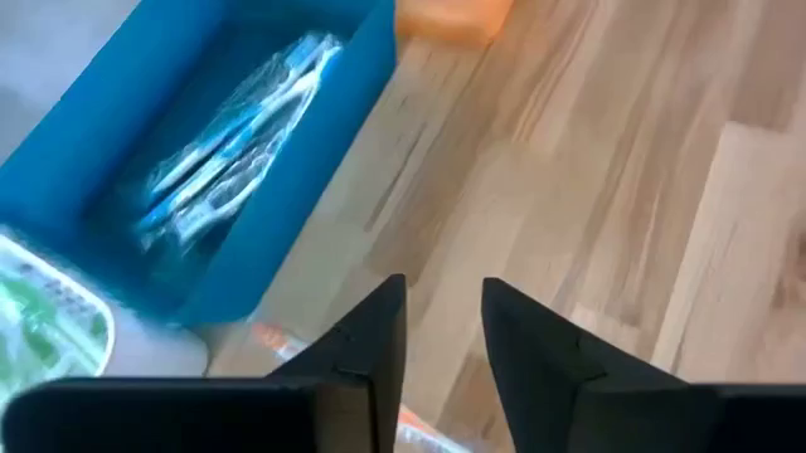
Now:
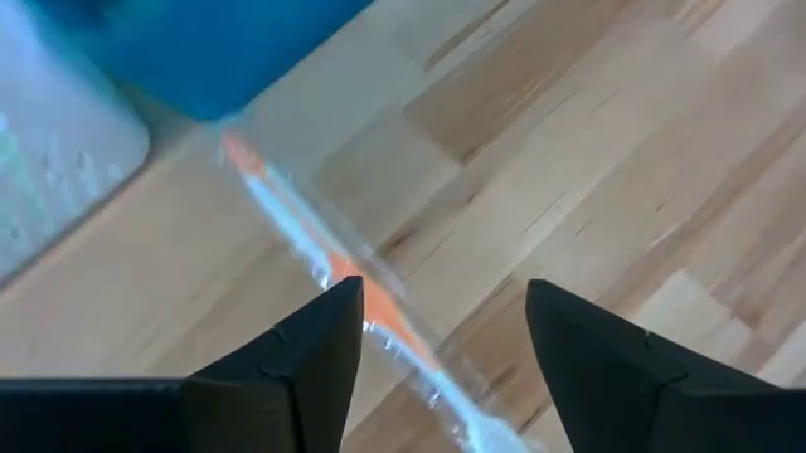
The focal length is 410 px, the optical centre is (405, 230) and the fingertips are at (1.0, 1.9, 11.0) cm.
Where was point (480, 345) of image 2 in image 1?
[464, 409]
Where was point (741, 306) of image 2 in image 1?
[624, 315]
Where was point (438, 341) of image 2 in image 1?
[436, 417]
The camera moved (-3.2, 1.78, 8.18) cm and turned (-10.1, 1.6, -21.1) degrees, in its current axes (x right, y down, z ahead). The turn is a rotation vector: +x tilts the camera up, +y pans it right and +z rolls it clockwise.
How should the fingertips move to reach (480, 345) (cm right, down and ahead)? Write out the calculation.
In image 1: (464, 409)
Lens distortion: small
Without the rotation = (464, 409) rotated by (10.1, -1.6, 21.1) degrees = (398, 336)
Disparity in x = 398 - 480 = -82 px
Pixels from centre = 398 - 405 = -7 px
Depth = (focal length × move right - pixels from centre × move ahead) / disparity = (410 × (-3.2) - (-7) × 8.18) / (-82) = (-1312 - (-57.26)) / (-82) = -1254.74 / (-82) = 15.3 cm
Right of the camera = (x - centre x) × depth / focal length = (480 - 405) × 15.3 / 410 = 2.8 cm
Down from the camera = (y - centre y) × depth / focal length = (345 - 230) × 15.3 / 410 = 4.3 cm
Offset = (right, down, depth) - fingertips = (2.8, 4.3, 15.3) - (1.0, 1.9, 11.0) = (1.8, 2.4, 4.3) cm
Would the fingertips close on that exact spot? no
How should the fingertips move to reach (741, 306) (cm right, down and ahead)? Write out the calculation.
In image 1: (624, 315)
Lens distortion: small
Without the rotation = (624, 315) rotated by (10.1, -1.6, 21.1) degrees = (572, 310)
Disparity in x = 572 - 741 = -169 px
Pixels from centre = 572 - 405 = 167 px
Depth = (focal length × move right - pixels from centre × move ahead) / disparity = (410 × (-3.2) - 167 × 8.18) / (-169) = (-1312 - 1366.06) / (-169) = -2678.06 / (-169) = 15.8 cm
Right of the camera ≈ 13.1 cm
Down from the camera ≈ 3.0 cm
Offset = (right, down, depth) - fingertips = (13.1, 3.0, 15.8) - (1.0, 1.9, 11.0) = (12.1, 1.1, 4.8) cm
Would the fingertips close on that exact spot? no
